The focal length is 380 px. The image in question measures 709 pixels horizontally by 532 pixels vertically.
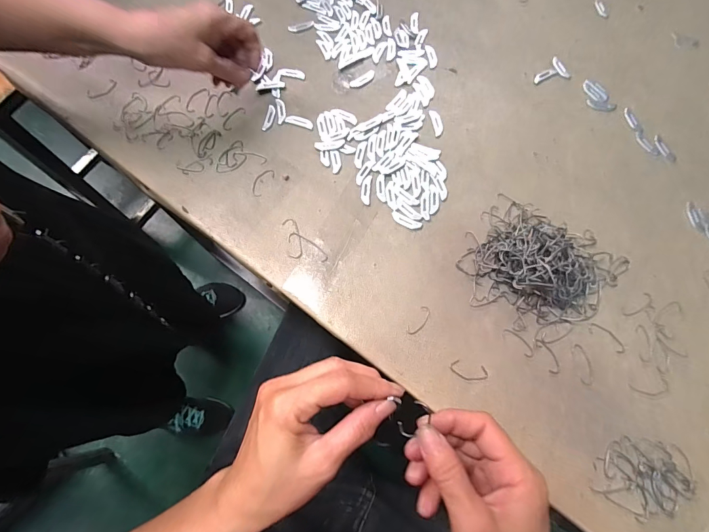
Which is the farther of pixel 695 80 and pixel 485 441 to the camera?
pixel 695 80

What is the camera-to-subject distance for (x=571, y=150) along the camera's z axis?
449 mm

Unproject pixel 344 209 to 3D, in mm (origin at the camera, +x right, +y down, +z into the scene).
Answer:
(-11, -63, 428)

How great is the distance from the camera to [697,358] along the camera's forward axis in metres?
0.373

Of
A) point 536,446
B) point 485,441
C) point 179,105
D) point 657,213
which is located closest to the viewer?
point 485,441

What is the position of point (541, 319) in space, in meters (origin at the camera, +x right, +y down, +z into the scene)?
(0.190, 0.055, 0.386)

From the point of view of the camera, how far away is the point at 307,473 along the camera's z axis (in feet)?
0.754

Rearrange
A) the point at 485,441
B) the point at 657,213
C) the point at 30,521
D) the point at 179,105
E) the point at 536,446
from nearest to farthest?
1. the point at 485,441
2. the point at 536,446
3. the point at 657,213
4. the point at 179,105
5. the point at 30,521

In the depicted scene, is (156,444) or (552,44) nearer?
(552,44)

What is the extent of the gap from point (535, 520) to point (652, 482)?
0.741 ft

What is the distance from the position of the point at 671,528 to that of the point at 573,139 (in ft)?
1.311

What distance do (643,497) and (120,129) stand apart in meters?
0.663

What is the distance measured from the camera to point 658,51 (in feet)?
1.612

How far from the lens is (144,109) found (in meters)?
0.470

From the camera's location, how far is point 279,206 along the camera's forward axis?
43.1 centimetres

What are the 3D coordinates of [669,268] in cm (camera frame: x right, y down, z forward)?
(33.6, 0.3, 40.4)

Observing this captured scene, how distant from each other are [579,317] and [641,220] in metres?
0.141

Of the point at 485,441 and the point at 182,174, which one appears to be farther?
the point at 182,174

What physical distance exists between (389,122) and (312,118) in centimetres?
9.4

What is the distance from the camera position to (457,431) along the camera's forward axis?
0.237 metres

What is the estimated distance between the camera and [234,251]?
0.413 m

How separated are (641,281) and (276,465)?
0.402 meters

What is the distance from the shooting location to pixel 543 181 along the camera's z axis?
1.433 ft
